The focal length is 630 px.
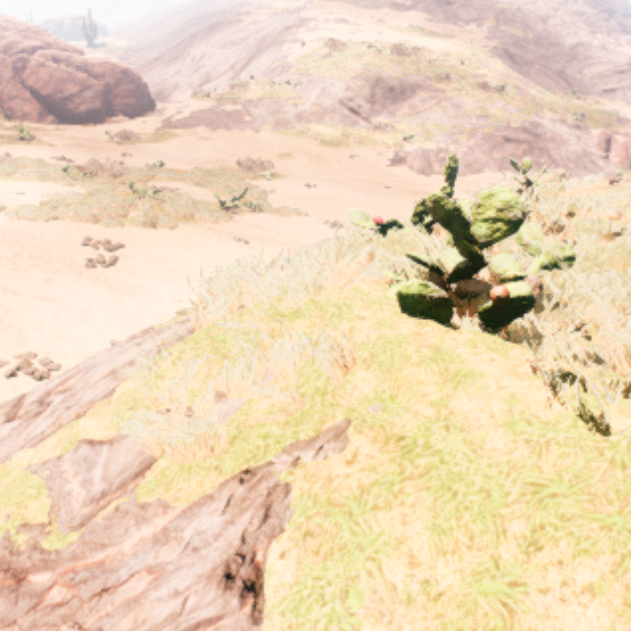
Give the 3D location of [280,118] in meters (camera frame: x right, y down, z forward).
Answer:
(-1.71, -9.76, 29.92)

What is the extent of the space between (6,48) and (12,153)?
12901 millimetres

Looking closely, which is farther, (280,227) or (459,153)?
(459,153)

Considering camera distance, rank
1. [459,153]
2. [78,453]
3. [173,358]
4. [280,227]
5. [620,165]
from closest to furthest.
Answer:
[78,453]
[173,358]
[280,227]
[459,153]
[620,165]

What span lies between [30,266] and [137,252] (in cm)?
207

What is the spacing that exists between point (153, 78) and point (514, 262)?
5673cm

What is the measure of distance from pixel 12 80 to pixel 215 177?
15.2 meters

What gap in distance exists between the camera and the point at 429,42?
44.9 meters

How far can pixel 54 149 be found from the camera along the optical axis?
2181 cm

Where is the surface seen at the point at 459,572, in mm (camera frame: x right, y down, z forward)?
(257, 449, 1227)

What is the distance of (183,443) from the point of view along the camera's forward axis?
1.59 metres

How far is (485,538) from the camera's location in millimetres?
1243

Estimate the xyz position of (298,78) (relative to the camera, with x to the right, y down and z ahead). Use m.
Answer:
(-0.92, -12.95, 32.86)

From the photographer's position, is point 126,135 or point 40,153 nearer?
point 40,153

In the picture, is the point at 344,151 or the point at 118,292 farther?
the point at 344,151

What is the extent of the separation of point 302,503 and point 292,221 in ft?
49.4

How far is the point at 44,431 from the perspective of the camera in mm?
2110

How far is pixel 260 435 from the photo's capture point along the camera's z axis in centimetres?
164

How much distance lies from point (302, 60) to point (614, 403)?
37.0 metres

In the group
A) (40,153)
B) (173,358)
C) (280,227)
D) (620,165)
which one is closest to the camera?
(173,358)

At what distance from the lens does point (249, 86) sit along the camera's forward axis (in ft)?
111

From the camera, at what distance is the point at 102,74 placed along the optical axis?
29.4 m

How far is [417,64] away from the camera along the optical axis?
3655 cm
